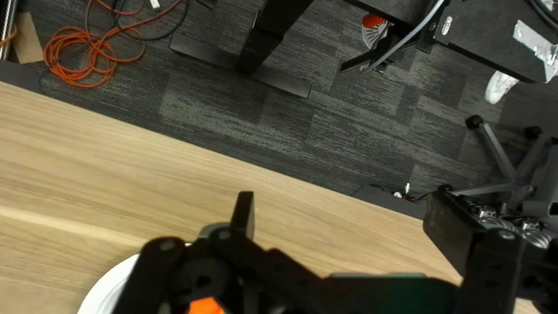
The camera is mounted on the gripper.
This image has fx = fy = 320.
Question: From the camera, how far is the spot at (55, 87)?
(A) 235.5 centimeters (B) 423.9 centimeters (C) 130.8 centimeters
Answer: C

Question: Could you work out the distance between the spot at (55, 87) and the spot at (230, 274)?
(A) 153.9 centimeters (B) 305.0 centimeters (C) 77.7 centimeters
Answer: A

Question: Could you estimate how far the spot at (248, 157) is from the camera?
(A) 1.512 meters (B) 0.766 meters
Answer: A

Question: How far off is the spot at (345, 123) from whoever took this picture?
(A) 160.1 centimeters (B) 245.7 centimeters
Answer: A

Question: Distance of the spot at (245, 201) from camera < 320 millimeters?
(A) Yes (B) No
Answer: A

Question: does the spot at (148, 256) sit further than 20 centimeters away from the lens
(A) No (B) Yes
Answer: A

